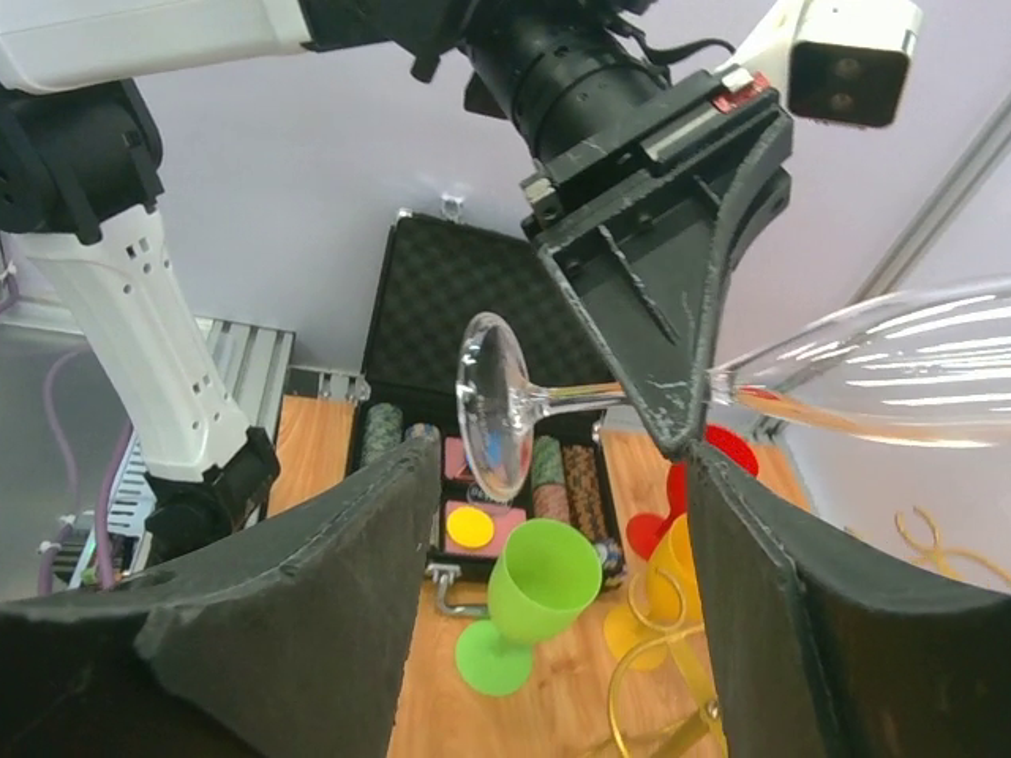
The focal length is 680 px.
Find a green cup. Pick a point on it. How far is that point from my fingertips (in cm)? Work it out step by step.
Where the fingertips would meet: at (561, 457), depth: about 14.9 cm
Green cup: at (547, 577), depth: about 58.4 cm
Ahead = object depth - fingertip depth = 58.4 - 14.9 = 43.5 cm
Right of the fingertips: about -3.0 cm
Down from the fingertips: about 15.6 cm
Straight-line distance = sqrt(ahead^2 + right^2 + down^2) = sqrt(43.5^2 + (-3.0)^2 + 15.6^2) = 46.3 cm
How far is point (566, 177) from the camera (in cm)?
23.2
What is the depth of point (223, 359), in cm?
76.6
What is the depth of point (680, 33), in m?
0.67
